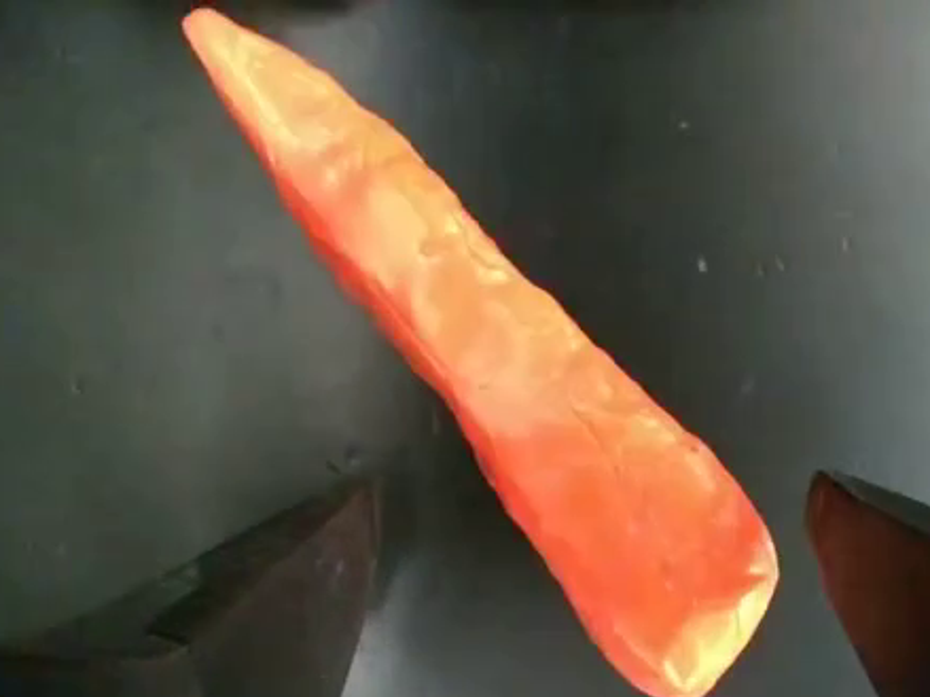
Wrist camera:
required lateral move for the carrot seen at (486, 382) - left
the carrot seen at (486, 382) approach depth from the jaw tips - 0.4 inches
